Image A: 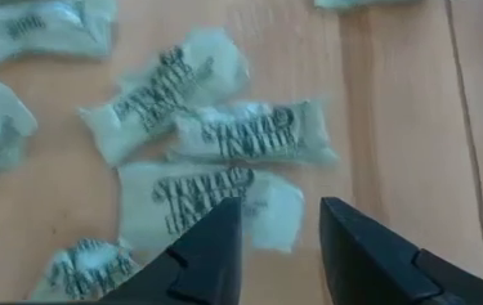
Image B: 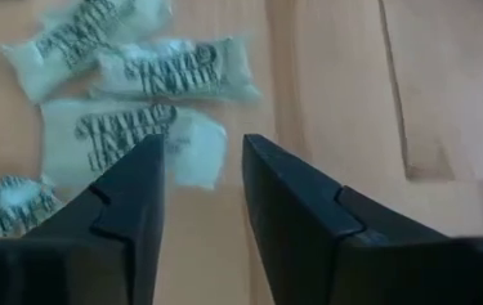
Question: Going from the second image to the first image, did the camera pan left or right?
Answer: left

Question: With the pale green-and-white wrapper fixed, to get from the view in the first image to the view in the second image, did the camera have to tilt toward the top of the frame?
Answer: no

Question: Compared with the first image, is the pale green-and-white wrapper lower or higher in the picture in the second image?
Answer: higher

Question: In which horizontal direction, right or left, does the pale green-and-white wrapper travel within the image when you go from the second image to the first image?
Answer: right

